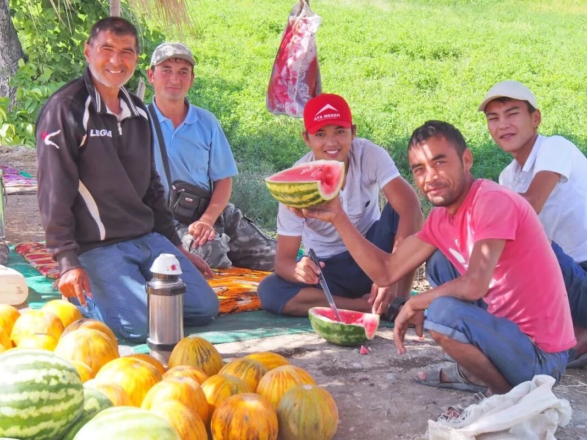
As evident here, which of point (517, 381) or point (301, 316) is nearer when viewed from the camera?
point (517, 381)

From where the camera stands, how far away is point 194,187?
551cm

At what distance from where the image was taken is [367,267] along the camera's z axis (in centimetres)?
373

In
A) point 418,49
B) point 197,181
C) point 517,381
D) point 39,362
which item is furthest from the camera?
point 418,49

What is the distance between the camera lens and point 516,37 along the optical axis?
1925 cm

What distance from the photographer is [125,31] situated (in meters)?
4.41

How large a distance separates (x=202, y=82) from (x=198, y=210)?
10602 mm

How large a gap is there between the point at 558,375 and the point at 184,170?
3.28 m

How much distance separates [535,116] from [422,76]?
1262 centimetres

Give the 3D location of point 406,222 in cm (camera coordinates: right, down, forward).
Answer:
(74, 2, 455)

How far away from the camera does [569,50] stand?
18219mm

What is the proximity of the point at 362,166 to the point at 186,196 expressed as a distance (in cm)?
153

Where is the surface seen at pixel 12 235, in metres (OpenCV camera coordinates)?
(-2.77, 0.15, 6.96)

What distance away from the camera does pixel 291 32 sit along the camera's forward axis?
19.1ft

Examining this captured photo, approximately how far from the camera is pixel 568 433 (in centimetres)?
321

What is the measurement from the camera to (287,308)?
15.8 ft

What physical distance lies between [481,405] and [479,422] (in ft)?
0.47

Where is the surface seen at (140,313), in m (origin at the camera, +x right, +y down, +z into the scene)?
(-0.94, 0.57, 4.33)

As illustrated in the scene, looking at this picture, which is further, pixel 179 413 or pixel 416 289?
pixel 416 289

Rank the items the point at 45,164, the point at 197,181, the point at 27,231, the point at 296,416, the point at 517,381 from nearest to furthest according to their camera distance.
the point at 296,416, the point at 517,381, the point at 45,164, the point at 197,181, the point at 27,231

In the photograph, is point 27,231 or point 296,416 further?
point 27,231

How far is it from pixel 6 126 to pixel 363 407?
879cm

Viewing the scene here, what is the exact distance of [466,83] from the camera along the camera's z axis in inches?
631
